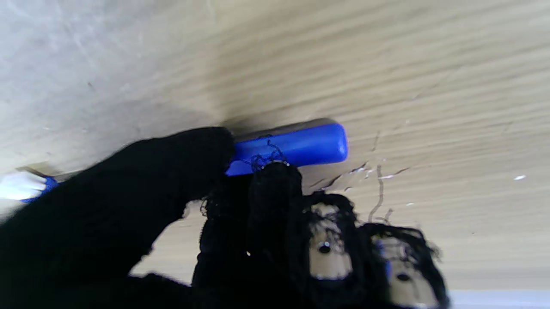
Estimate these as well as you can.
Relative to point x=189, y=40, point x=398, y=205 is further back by 0.07 m.
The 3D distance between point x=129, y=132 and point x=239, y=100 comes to 0.05 m.
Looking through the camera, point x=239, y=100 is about 0.08 m away.
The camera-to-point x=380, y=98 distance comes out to 0.07 m.
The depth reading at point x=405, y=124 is 0.08 m.
